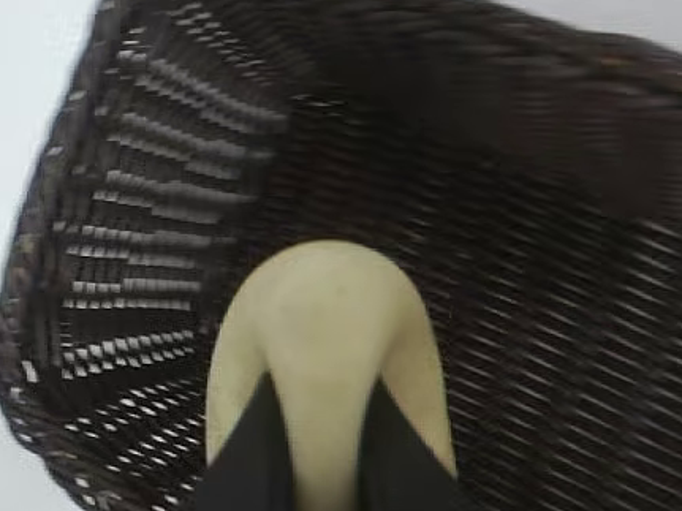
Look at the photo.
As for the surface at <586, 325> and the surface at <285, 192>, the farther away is the surface at <285, 192>.
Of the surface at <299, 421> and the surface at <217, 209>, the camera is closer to the surface at <299, 421>.
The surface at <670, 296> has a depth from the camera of 27.9 centimetres.
